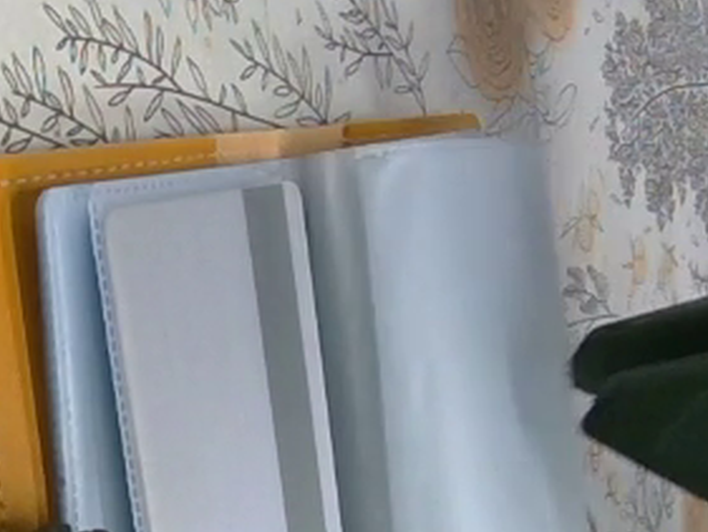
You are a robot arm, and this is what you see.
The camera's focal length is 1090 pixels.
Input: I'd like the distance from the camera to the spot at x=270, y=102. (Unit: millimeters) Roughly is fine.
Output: Estimated at 204 millimeters.
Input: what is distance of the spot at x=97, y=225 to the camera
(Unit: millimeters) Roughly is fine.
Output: Roughly 148 millimeters from the viewpoint.
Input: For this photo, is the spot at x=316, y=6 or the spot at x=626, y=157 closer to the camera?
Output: It's the spot at x=316, y=6.
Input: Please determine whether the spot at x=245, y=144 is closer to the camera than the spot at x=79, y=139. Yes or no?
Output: No
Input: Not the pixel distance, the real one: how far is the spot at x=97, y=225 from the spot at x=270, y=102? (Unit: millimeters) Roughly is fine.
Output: My estimate is 63 millimeters.
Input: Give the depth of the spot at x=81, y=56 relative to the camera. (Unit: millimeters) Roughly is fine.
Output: Looks like 161 millimeters.
